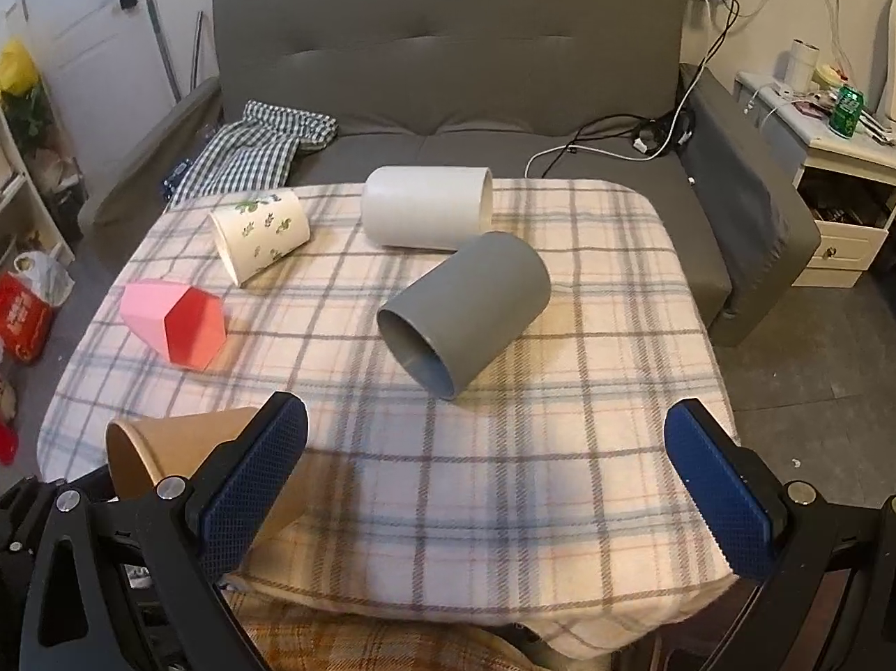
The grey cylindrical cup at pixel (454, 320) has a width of 6.5 centimeters.
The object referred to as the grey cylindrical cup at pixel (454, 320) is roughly 11.9 centimeters long.
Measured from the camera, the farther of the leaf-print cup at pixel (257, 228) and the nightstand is the nightstand.
